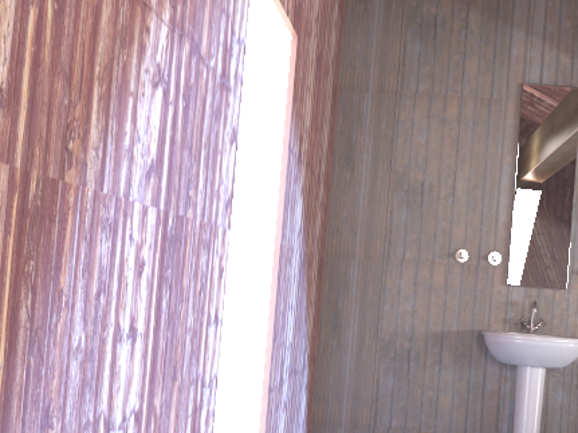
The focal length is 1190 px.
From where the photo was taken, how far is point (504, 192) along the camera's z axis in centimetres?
698

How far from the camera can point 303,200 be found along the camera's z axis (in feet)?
18.4

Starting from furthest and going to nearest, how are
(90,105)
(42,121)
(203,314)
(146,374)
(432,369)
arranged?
(432,369) > (203,314) > (146,374) > (90,105) > (42,121)

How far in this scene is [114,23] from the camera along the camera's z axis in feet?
7.17

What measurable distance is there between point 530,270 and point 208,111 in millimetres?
4161

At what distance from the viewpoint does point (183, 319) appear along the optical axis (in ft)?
9.84

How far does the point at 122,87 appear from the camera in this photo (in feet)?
7.45

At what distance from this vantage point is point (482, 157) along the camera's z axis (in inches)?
276

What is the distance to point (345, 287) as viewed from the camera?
7.04 meters

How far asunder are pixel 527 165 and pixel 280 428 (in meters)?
2.47

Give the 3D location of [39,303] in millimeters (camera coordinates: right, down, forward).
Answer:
(-387, 136, 1878)

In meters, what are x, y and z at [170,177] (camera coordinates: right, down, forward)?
(-0.27, -0.09, 2.74)

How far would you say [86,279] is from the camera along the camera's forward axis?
212 cm

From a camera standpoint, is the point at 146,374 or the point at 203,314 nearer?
the point at 146,374

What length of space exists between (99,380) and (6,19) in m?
0.84

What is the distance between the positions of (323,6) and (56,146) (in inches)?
161

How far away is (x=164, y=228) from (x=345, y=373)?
4439 mm

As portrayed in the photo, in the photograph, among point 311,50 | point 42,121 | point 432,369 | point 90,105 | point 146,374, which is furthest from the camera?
point 432,369

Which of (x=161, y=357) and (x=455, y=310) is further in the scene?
(x=455, y=310)

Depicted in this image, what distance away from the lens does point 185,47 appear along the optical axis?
2.79 metres

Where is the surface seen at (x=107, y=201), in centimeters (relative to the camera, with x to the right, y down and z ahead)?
(-33, -3, 223)

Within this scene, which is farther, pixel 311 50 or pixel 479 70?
pixel 479 70

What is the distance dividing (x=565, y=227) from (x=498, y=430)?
126 centimetres
